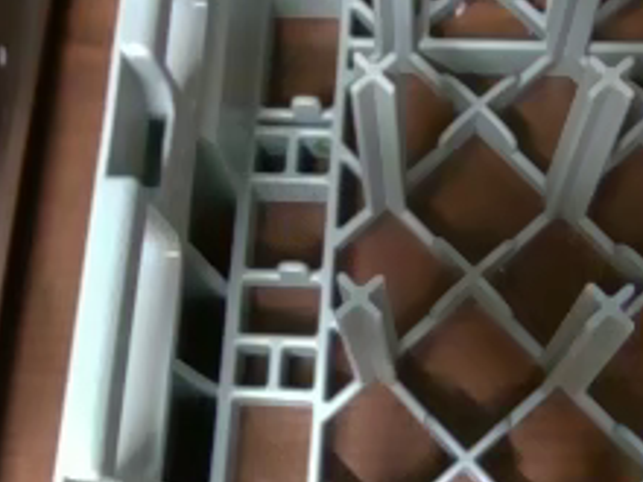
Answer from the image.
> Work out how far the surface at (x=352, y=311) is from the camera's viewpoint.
0.204 metres
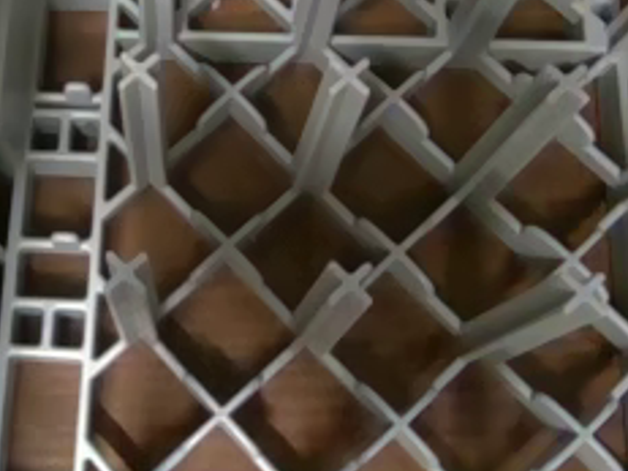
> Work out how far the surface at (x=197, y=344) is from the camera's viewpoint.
0.295 metres
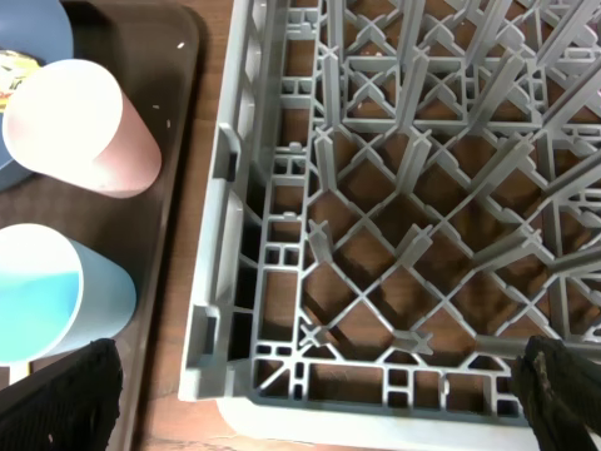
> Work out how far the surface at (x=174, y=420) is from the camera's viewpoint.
0.282 metres
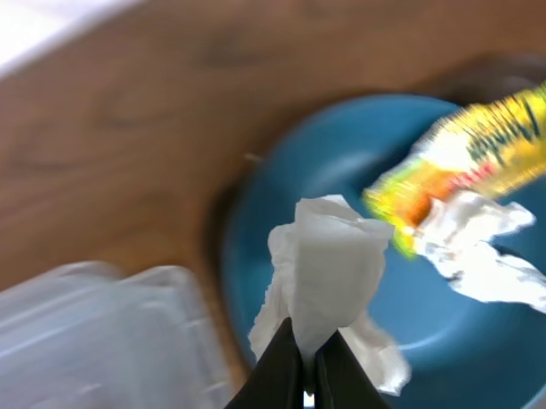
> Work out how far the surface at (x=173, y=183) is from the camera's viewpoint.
0.307 metres
